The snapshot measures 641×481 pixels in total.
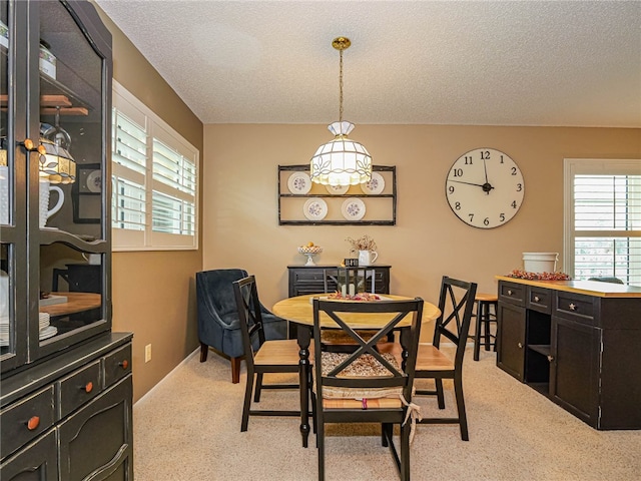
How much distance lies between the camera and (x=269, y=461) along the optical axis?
6.40ft

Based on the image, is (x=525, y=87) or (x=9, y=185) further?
(x=525, y=87)

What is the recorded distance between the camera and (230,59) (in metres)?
2.71

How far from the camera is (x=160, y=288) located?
2.97 meters

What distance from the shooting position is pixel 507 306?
325 centimetres

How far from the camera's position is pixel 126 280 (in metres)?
2.44

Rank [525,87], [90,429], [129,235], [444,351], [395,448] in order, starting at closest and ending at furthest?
1. [90,429]
2. [395,448]
3. [129,235]
4. [525,87]
5. [444,351]

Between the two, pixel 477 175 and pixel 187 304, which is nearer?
pixel 187 304

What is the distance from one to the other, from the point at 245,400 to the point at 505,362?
2.39 m

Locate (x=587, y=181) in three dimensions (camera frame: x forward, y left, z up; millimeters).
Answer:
(4289, -3158, 693)

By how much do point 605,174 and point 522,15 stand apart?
306cm

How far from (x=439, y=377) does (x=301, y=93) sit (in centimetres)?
263

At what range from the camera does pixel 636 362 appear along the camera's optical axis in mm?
2256

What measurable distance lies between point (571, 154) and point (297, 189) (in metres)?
3.25

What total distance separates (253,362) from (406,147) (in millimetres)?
3060

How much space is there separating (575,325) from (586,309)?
0.51 feet

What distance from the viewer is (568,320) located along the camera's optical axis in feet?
8.31

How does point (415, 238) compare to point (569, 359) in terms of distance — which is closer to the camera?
point (569, 359)

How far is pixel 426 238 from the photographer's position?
13.9 feet

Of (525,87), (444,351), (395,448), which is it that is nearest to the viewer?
(395,448)

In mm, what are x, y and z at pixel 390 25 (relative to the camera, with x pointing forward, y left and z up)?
(2281, -438, 1352)

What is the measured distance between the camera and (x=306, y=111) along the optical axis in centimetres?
381

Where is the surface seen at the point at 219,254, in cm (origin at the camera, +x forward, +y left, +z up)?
(416, 115, -16)
